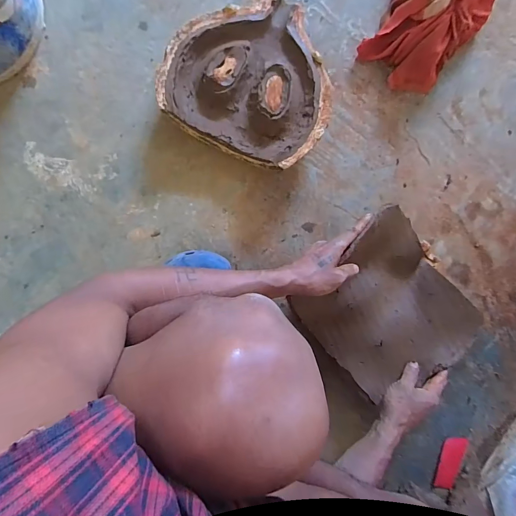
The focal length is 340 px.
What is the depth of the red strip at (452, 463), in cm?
70.5
